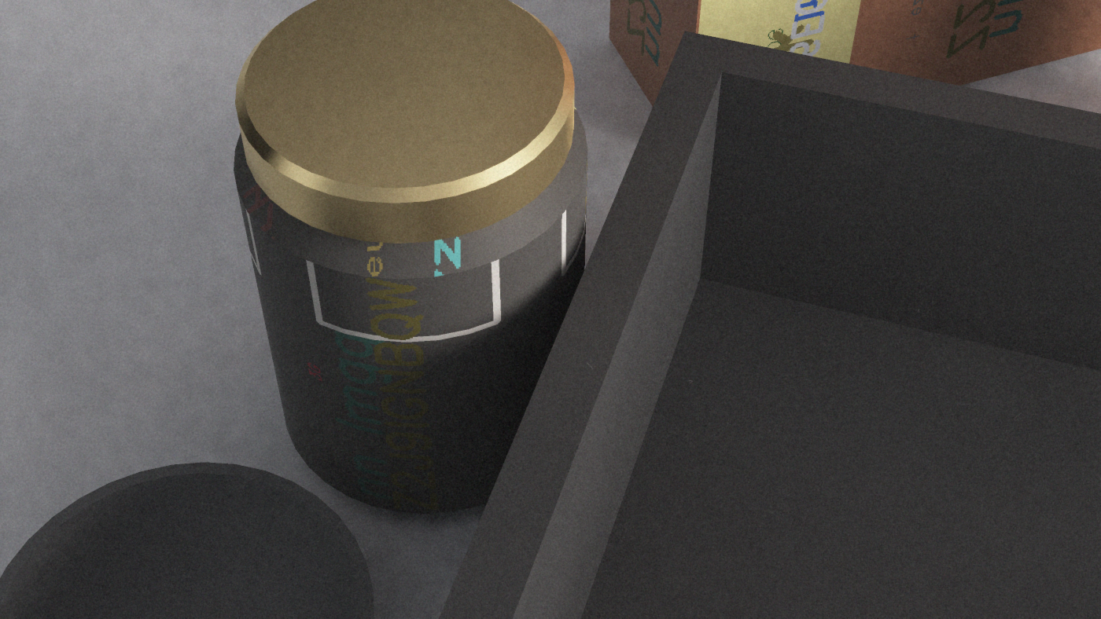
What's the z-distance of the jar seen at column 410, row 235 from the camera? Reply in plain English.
The depth is 30.3cm.

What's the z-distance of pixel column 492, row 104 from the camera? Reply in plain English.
The depth is 31.2cm.

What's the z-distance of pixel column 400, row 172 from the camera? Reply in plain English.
The depth is 29.9cm.

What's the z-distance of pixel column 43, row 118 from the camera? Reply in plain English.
The depth is 47.1cm.

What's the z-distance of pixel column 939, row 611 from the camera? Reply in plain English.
The depth is 35.5cm.

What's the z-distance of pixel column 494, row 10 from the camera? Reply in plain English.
The depth is 33.2cm.

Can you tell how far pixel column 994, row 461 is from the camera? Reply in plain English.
Roughly 38.3cm from the viewpoint.

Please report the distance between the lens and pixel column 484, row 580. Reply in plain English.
About 27.7cm.

